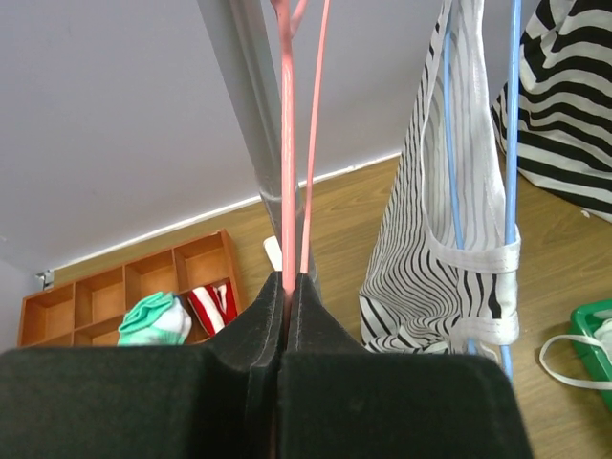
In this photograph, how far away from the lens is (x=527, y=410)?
1.512 feet

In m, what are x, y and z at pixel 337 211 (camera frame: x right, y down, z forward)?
(0.049, -0.039, 0.648)

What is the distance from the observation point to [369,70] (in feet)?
1.772

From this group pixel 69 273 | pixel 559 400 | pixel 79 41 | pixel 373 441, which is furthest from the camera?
pixel 69 273

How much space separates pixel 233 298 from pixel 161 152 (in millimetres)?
242

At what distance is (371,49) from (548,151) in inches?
12.80

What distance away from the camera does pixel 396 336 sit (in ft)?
1.489

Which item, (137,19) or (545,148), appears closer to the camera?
(137,19)

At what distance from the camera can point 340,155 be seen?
0.666 metres

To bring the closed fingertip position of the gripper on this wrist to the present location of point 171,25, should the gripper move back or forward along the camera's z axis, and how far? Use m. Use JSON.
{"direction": "forward", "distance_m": 0.264}

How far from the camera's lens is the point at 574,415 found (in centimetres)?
45.1

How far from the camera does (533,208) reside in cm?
59.4

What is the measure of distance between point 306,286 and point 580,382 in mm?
487

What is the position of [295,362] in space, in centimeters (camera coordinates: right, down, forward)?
(-0.1, 1.1, 3.3)

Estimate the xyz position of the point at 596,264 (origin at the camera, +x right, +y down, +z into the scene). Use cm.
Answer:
(41.7, 4.4, 53.6)

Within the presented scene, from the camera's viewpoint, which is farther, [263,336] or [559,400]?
[559,400]

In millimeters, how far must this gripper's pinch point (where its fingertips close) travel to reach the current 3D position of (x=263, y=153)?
104

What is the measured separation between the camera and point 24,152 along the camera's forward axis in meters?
0.485

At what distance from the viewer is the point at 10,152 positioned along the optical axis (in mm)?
479

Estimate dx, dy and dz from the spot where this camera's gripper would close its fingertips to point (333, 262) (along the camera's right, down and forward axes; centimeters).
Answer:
(4.6, 2.7, 45.2)

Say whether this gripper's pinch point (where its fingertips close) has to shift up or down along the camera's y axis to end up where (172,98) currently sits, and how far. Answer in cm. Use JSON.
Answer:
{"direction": "up", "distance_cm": 19.5}

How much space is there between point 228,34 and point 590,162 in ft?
2.020

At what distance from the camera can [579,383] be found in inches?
17.62

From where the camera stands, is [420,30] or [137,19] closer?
[137,19]

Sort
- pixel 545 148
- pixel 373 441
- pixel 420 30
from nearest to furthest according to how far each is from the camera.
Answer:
pixel 373 441, pixel 420 30, pixel 545 148

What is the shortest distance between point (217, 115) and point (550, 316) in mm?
541

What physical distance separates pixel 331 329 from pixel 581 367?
53.9 centimetres
